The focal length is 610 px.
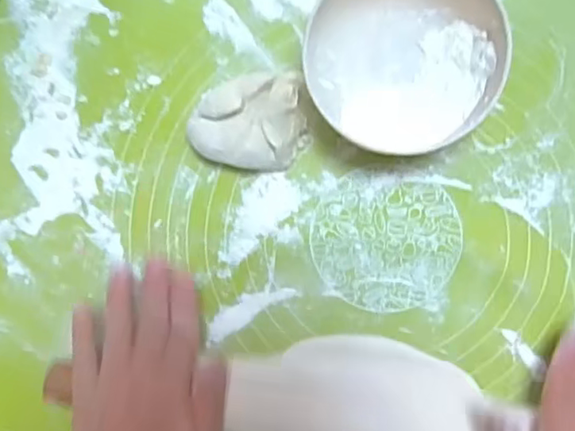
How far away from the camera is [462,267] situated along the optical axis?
38.7 centimetres

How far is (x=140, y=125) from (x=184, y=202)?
0.194ft

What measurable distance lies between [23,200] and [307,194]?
0.19 meters

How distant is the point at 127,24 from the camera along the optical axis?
1.301 feet

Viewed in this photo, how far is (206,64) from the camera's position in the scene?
15.69 inches

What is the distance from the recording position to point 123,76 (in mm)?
399

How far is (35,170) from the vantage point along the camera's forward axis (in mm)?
401

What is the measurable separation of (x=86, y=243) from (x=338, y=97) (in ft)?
0.62

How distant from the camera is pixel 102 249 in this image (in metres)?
0.40

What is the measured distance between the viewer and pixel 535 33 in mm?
389

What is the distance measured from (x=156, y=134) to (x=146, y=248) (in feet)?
0.25

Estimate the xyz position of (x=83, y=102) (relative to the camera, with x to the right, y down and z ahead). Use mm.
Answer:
(-135, -75, 400)

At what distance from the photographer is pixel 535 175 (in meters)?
0.39

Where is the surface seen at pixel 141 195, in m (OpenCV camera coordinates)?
(-0.096, -0.013, 0.398)

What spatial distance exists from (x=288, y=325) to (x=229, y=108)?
0.14 m

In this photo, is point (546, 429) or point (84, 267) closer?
point (546, 429)

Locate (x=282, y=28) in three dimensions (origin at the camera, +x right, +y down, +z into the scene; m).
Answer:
(-0.004, -0.120, 0.397)

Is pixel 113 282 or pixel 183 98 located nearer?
pixel 113 282

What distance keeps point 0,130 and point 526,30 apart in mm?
346

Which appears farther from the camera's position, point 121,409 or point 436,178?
point 436,178

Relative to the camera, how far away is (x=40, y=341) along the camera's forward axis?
0.40 metres
